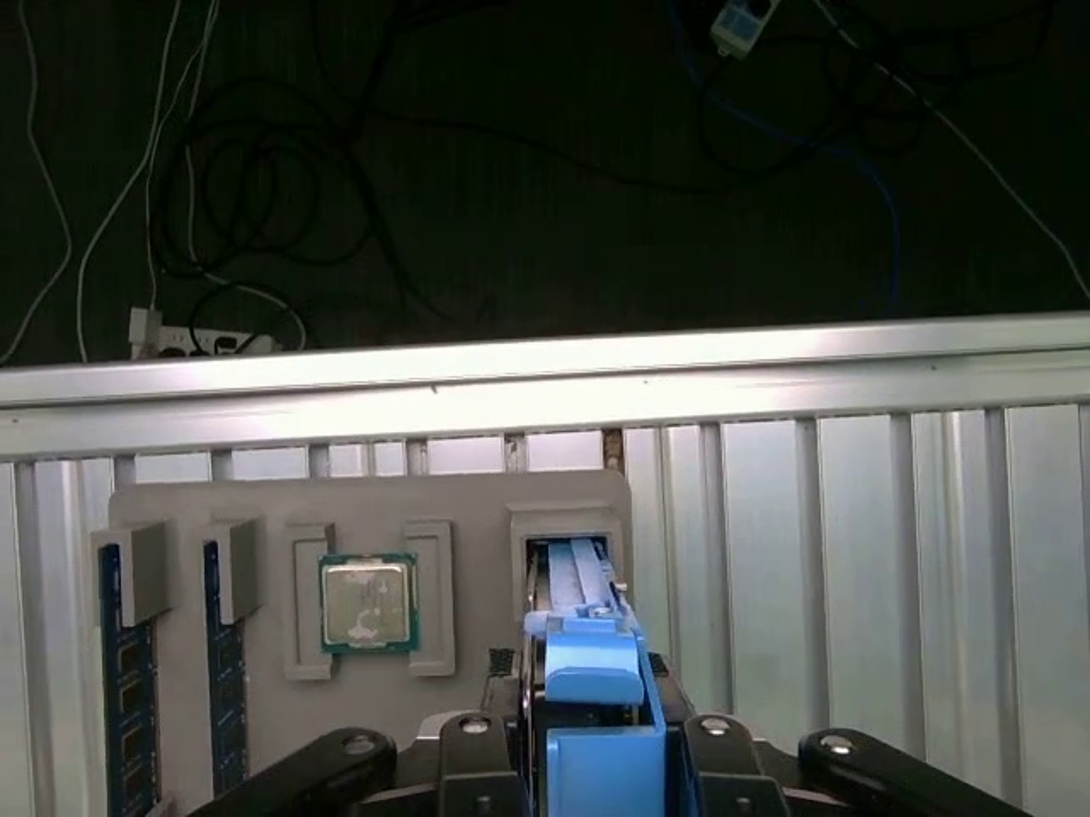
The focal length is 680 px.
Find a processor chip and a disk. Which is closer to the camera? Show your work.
Processor chip: pixel (367, 603), depth ≈ 25.6 cm
Disk: pixel (588, 683), depth ≈ 11.7 cm
Compare the depths: 11.7 < 25.6
Closer: disk
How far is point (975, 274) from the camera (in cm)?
111.4
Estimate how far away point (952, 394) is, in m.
0.278
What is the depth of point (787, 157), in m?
1.107
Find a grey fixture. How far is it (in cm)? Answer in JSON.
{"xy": [189, 513], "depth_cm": 26.6}
